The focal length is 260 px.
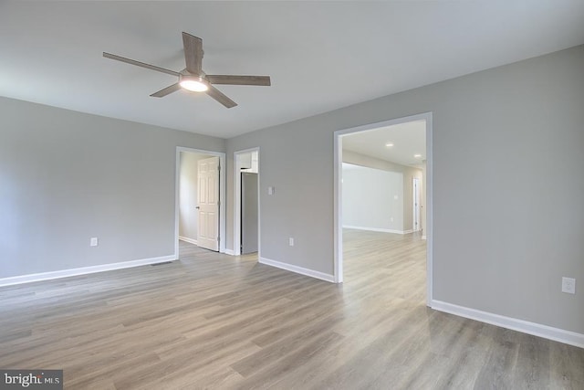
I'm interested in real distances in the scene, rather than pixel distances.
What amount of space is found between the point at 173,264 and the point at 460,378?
4440 millimetres

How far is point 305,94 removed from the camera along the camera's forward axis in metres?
3.29

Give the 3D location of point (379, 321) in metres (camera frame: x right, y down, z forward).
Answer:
(0.86, 1.25, 2.59)

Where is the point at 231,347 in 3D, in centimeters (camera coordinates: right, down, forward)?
(-49, 124, 215)

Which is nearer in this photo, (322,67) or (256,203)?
(322,67)

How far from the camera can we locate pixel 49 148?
3.84 m

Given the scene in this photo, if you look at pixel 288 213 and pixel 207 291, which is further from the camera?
pixel 288 213

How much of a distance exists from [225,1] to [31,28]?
1.59 metres

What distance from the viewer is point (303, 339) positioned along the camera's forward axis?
2264mm

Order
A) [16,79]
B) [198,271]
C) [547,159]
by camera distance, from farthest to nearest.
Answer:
[198,271] → [16,79] → [547,159]

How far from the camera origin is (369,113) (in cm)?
348

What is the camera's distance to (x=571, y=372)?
72.4 inches

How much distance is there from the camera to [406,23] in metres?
1.93

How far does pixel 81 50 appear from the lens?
2.32 meters

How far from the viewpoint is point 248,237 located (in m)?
5.84

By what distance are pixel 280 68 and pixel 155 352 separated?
2731 mm

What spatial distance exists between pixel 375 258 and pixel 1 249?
5.82m

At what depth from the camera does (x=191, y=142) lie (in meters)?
5.32

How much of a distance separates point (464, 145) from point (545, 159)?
0.63m

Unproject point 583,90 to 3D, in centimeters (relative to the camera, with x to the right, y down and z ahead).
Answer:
(238, -85, 215)

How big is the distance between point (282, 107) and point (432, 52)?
2000 millimetres

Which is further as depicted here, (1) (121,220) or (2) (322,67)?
(1) (121,220)

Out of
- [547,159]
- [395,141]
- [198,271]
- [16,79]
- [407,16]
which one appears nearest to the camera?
[407,16]
